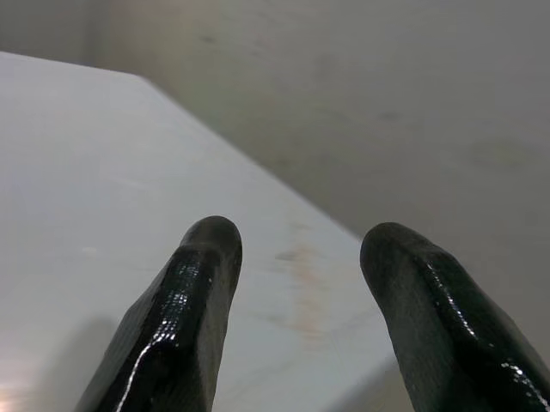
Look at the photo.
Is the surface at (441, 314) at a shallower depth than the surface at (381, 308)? Yes
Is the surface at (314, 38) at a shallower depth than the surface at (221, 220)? No
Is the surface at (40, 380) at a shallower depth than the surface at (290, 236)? Yes
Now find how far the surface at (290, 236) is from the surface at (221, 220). About 22.4 cm
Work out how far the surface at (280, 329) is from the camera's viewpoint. About 20.9 cm
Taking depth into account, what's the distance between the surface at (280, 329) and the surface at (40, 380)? About 12.0 cm
